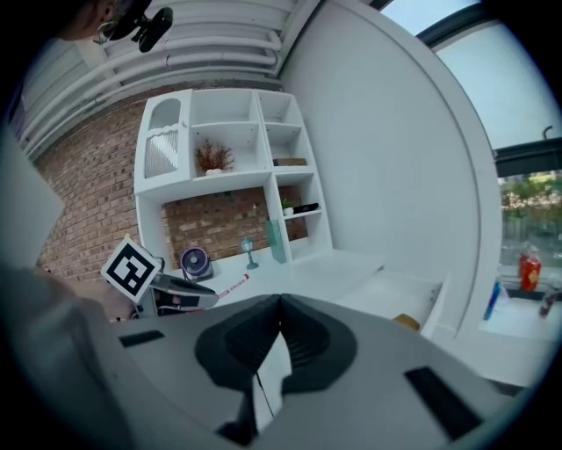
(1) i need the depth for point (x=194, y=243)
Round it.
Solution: 0.79m
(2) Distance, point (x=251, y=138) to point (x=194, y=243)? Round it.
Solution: 0.79m
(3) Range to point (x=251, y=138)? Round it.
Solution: 0.77m
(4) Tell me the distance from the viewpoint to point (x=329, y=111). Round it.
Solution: 0.68m
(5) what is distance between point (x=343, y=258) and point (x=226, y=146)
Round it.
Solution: 0.99m
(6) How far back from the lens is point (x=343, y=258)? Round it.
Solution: 0.60m
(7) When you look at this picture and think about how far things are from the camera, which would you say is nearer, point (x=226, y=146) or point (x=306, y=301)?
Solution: Point (x=306, y=301)
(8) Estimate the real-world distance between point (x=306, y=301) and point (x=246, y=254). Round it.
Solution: 0.79m
